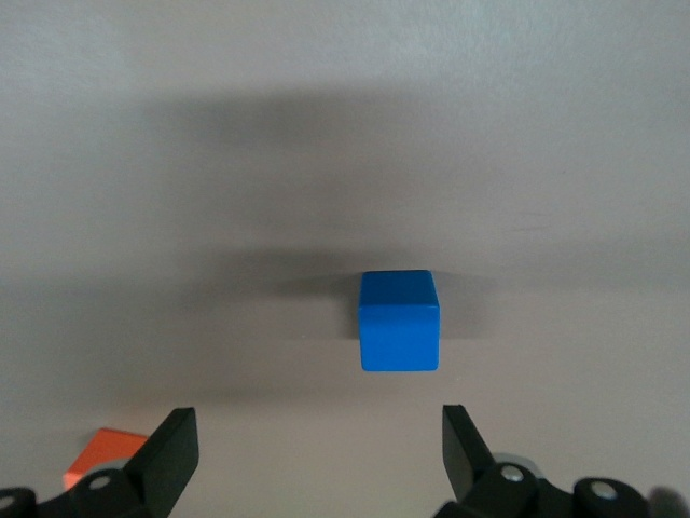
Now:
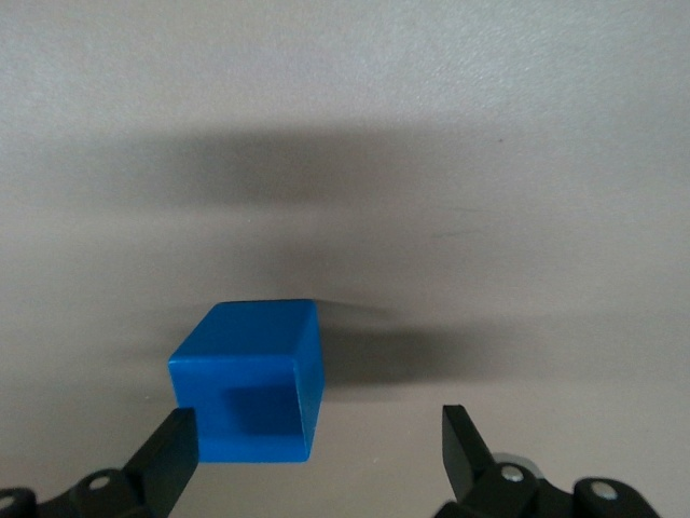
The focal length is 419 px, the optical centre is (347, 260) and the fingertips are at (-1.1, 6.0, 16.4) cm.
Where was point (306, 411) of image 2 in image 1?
[438, 339]
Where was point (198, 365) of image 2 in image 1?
[377, 310]
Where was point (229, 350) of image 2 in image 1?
[394, 301]
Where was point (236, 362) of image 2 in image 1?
[402, 308]
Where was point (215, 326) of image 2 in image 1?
[375, 287]
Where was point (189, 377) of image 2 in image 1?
[371, 317]
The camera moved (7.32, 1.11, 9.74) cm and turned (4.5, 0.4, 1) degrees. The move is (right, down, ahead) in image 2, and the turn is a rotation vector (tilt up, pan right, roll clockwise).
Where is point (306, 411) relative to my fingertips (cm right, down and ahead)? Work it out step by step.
Same point in image 1: (438, 339)
Lens distortion: small
Corrected for the turn = (438, 339) rotated by (-4.5, -0.4, -1) degrees = (438, 372)
Shift in x = 438 − 306 = 132 px
Pixels from centre = 438 − 347 = 91 px
Depth = (focal length × move right − pixels from centre × move ahead) ÷ shift = (419 × 7.32 − 91 × 9.74) ÷ 132 = (3067.08 − 886.34) ÷ 132 = 2180.74 ÷ 132 = 16.5 cm
Right of the camera = (x − centre x) × depth ÷ focal length = (306 − 347) × 16.5 ÷ 419 = -1.6 cm
Down from the camera = (y − centre y) × depth ÷ focal length = (411 − 260) × 16.5 ÷ 419 = 5.9 cm
Offset = (right, down, depth) − fingertips = (-1.6, 5.9, 16.5) − (-1.1, 6.0, 16.4) = (-0.5, -0.1, 0.1) cm
Between the fingers? yes
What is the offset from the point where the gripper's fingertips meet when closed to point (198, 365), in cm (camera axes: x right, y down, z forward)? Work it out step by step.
Same point in image 1: (377, 310)
Lens distortion: small
Corrected for the turn = (377, 310) rotated by (-4.5, -0.4, -1) degrees = (376, 343)
Shift in x = 376 − 198 = 178 px
Pixels from centre = 376 − 347 = 29 px
Depth = (focal length × move right − pixels from centre × move ahead) ÷ shift = (419 × 7.32 − 29 × 9.74) ÷ 178 = (3067.08 − 282.46) ÷ 178 = 2784.62 ÷ 178 = 15.6 cm
Right of the camera = (x − centre x) × depth ÷ focal length = (198 − 347) × 15.6 ÷ 419 = -5.5 cm
Down from the camera = (y − centre y) × depth ÷ focal length = (365 − 260) × 15.6 ÷ 419 = 3.9 cm
Offset = (right, down, depth) − fingertips = (-5.5, 3.9, 15.6) − (-1.1, 6.0, 16.4) = (-4.4, -2.1, -0.8) cm
Between the fingers? no
